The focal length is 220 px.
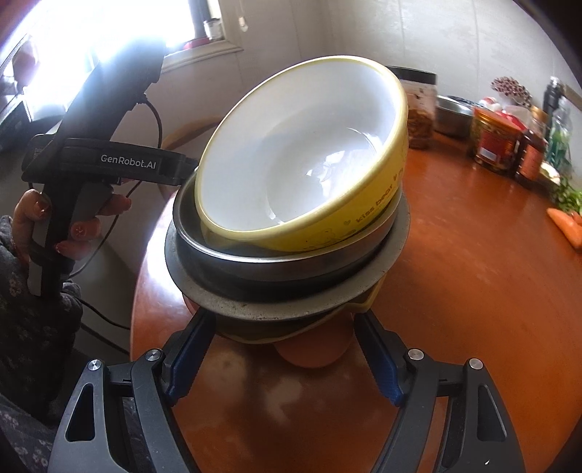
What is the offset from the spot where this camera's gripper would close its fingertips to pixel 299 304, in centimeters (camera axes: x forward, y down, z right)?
(-4.5, -1.5, 0.4)

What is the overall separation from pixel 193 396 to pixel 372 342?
12.3 cm

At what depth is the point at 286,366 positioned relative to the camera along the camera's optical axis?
130 millimetres

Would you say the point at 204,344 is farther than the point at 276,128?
No

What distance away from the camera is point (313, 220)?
6.8 cm

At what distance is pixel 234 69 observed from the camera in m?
0.754

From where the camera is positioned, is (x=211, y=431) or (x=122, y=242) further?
(x=122, y=242)

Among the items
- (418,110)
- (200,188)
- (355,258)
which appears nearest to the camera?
(355,258)

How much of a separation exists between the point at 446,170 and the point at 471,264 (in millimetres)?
176

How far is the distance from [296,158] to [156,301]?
0.172 meters

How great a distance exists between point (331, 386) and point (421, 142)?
1.219ft

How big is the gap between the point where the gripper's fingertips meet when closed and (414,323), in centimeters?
9.0

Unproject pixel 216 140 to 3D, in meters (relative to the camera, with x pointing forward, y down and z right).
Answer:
(0.126, -0.069, -0.045)

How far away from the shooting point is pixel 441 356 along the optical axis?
11.2 centimetres

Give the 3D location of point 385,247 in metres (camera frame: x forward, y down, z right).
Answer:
(0.093, 0.000, 0.043)

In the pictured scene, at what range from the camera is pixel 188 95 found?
28.01 inches

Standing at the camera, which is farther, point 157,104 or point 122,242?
point 122,242

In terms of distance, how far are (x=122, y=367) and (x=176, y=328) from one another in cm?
10.2

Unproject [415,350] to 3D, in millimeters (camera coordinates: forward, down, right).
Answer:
(70, 40, 50)

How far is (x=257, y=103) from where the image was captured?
123 mm

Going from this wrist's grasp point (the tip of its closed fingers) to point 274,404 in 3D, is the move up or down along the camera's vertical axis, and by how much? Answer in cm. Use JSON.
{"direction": "down", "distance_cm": 5.9}

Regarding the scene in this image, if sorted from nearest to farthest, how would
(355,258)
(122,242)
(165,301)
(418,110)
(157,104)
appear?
(355,258), (165,301), (418,110), (157,104), (122,242)

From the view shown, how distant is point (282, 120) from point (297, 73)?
34mm

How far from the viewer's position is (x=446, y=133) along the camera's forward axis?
340mm

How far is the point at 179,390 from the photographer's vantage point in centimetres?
6.2

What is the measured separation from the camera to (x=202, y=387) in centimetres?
12.4

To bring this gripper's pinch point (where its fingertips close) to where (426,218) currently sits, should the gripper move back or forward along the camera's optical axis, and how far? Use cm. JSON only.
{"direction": "forward", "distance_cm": 6.8}
